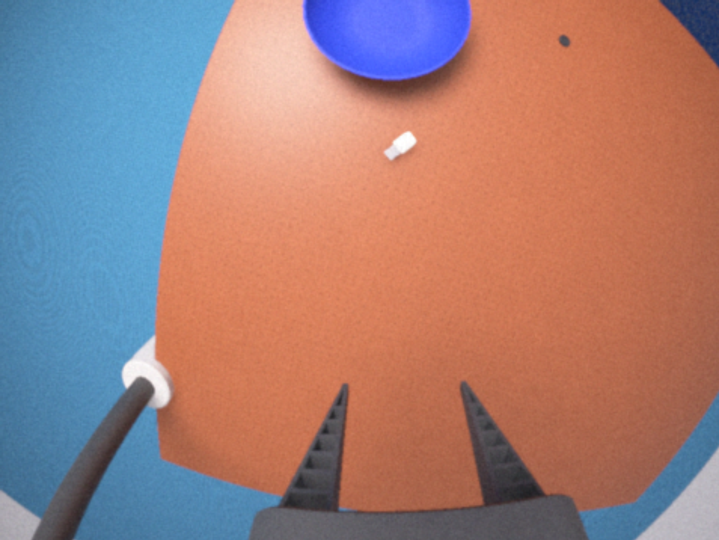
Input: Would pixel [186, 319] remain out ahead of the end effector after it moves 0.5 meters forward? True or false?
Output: False
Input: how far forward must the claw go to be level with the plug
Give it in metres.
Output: 0.258 meters
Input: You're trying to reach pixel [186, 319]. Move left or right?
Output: Left
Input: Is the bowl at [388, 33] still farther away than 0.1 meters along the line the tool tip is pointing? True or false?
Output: True
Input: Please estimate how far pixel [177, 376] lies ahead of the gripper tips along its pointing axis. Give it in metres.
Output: 0.212 meters
